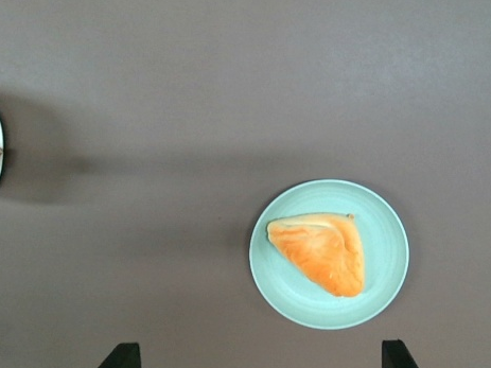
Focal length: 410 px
**Determine if the end effector, advanced 20 inches along its pointing direction, would still be short of the green plate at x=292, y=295.**
No

**What's the lateral misalignment of the green plate relative to the jaws? [inches] Reply in plain English.**
Something like 0.4 inches to the right.

